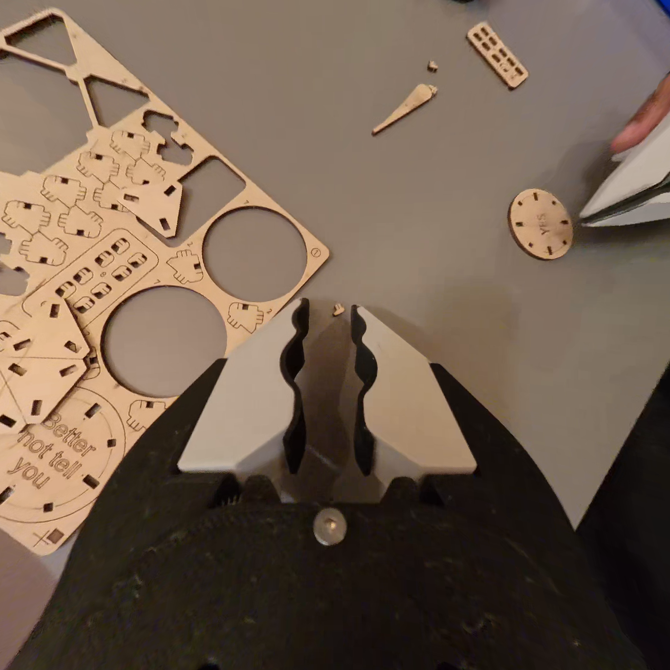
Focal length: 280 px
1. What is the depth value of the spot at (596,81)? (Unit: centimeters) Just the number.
24.0
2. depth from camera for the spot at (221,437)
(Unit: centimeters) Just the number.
7.0
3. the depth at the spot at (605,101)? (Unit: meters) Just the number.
0.239
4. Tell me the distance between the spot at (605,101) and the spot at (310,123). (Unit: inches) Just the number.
10.4
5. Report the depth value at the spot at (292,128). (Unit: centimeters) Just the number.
16.7
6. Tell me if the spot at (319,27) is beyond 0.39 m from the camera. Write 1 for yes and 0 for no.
0
